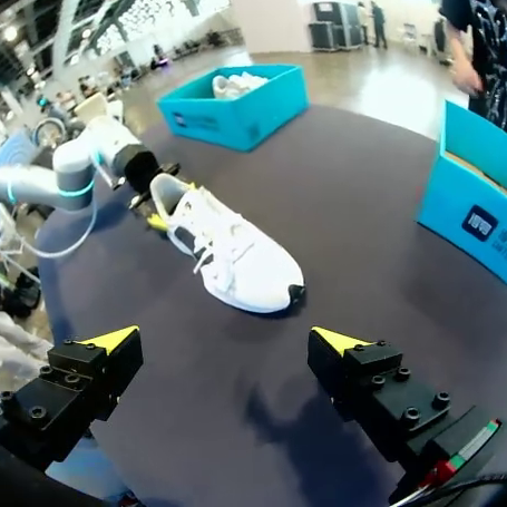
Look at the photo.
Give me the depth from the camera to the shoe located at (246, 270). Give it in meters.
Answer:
0.287
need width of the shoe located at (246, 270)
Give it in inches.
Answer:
3.8
